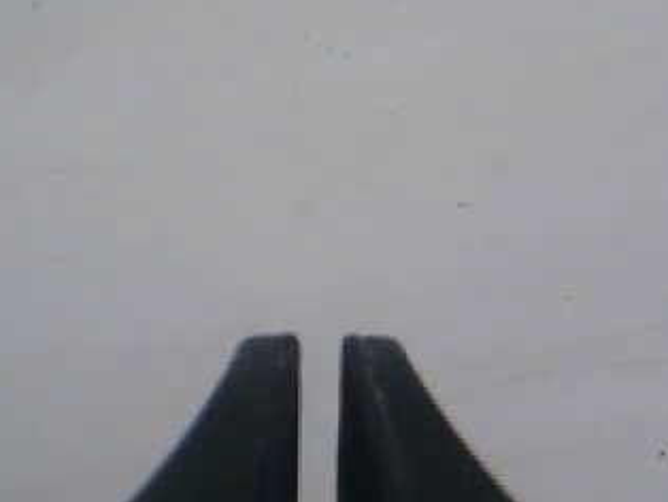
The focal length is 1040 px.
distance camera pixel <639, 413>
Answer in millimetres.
Pixel <639, 413> sits about 319 mm away.
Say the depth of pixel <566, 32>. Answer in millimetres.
About 301 mm from the camera.
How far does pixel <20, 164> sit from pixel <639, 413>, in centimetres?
Around 21 cm.
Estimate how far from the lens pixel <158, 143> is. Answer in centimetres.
The depth is 33 cm.
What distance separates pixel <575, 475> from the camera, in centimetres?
Around 33 cm.
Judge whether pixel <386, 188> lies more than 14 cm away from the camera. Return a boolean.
True
